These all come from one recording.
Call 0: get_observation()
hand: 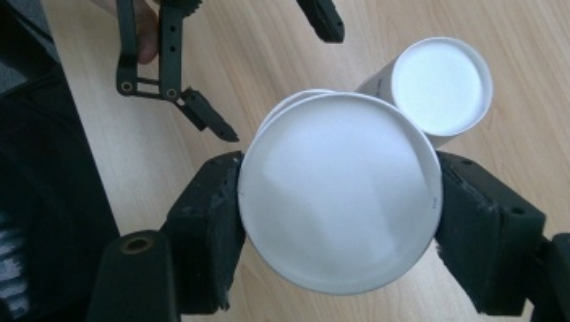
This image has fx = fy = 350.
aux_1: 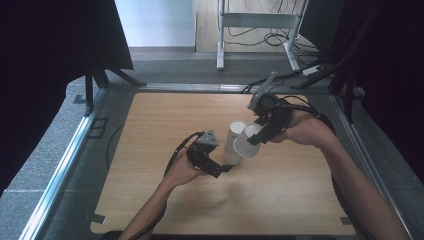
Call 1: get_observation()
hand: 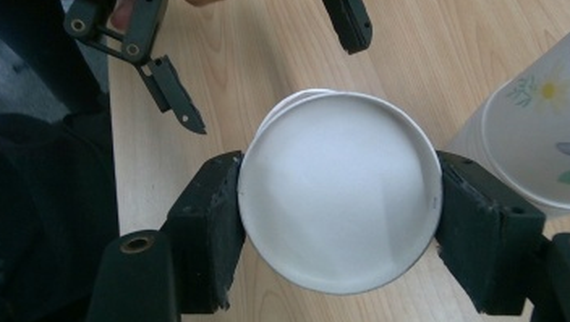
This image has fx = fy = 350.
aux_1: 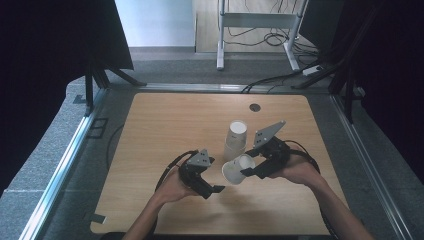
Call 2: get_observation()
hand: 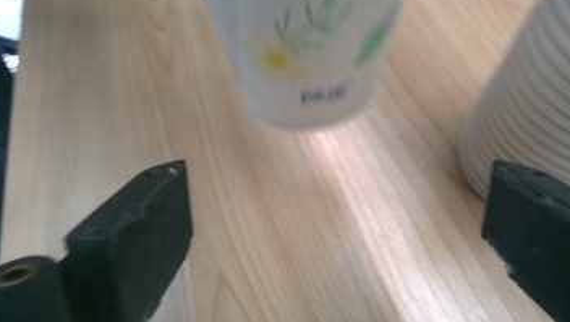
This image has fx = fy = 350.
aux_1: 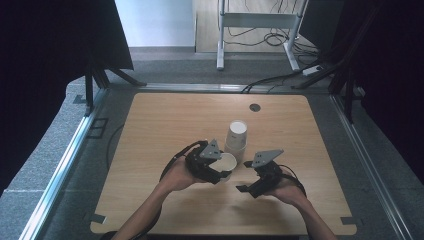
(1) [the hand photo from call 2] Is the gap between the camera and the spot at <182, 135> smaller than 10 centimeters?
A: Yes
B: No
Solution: B
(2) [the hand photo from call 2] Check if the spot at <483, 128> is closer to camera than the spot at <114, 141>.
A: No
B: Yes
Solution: B
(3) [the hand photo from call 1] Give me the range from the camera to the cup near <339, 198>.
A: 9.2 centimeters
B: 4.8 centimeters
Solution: A
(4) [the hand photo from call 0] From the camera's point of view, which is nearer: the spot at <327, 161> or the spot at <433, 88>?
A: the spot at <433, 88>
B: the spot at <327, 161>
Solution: B
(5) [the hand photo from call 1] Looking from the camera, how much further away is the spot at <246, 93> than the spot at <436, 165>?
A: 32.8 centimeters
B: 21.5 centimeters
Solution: B
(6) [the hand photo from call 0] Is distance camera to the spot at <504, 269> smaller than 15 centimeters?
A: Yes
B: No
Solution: A
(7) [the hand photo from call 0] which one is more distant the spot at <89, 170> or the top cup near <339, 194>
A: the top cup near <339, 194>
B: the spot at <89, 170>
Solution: B
